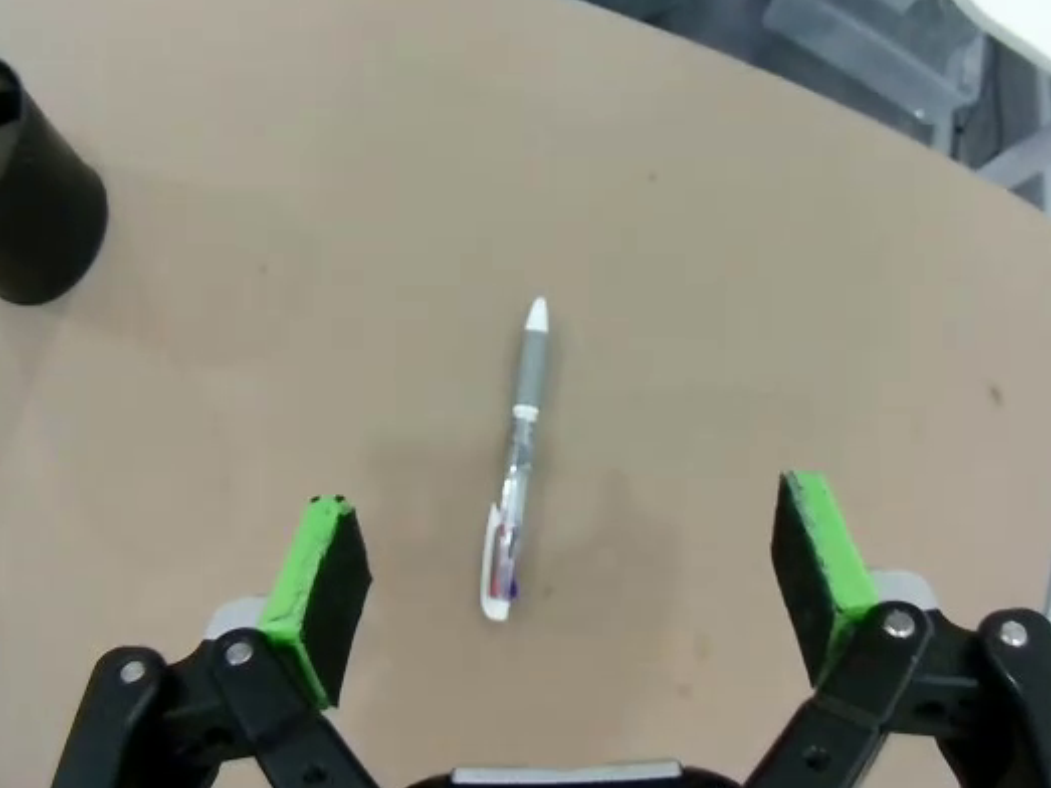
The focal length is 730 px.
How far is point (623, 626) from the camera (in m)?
0.307
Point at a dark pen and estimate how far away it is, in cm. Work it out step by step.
Location: (519, 449)
Endpoints: (494, 619), (535, 300)
Span in pixels = √((535 − 494)² + (619 − 300)²) = 322 px
True span ≈ 14.2 cm
Distance from the camera = focal length × true span / span in pixels = 730 × 14.2 / 322 = 32.2 cm
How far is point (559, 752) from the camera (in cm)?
28.8
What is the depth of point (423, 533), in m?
0.302
